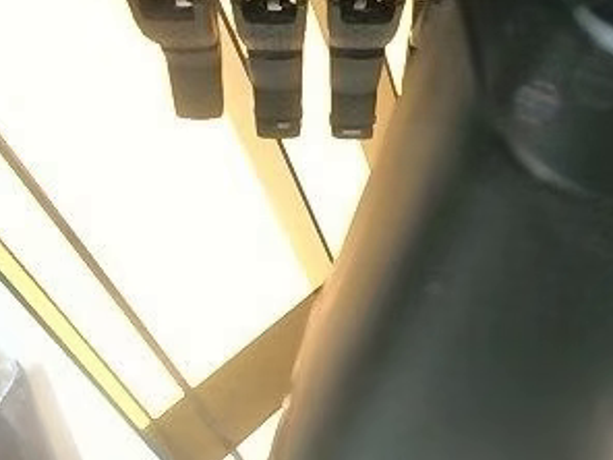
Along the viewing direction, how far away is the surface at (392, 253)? Roughly 6.3 cm.
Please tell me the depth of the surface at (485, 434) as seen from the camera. It's 6.8 cm away.
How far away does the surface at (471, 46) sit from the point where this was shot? It's about 5.5 cm away.
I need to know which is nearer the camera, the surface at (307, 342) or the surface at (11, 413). The surface at (307, 342) is nearer the lens.
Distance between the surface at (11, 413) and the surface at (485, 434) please About 52.0 cm.
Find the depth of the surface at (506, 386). It's 6.5 cm away.
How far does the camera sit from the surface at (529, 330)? Estimated at 6.1 cm.
